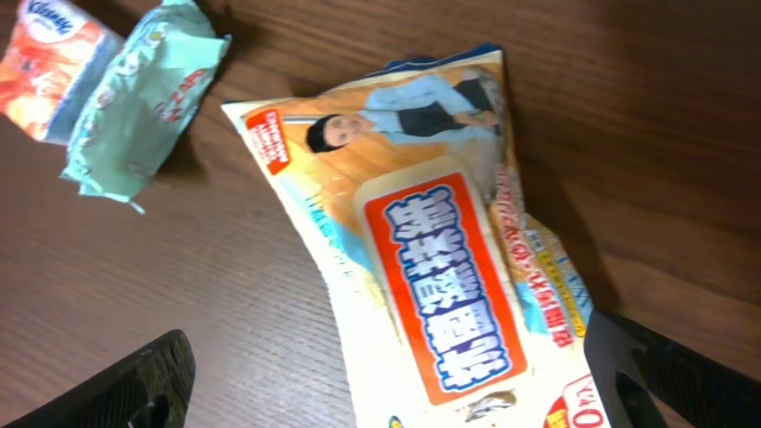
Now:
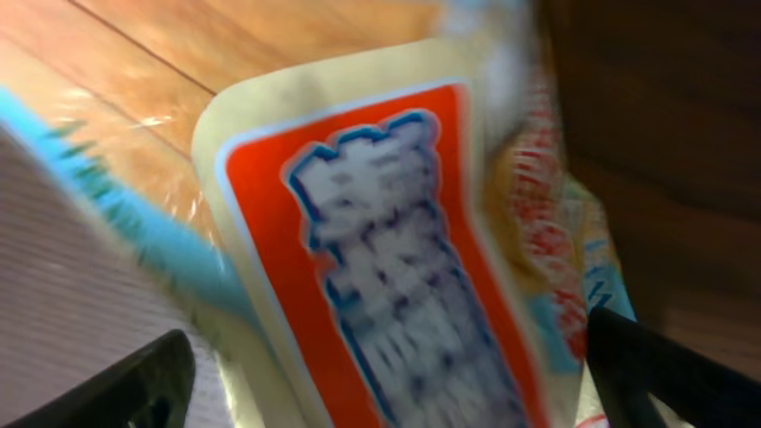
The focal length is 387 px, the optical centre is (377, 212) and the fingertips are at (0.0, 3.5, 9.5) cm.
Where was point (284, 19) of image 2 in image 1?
[384, 157]
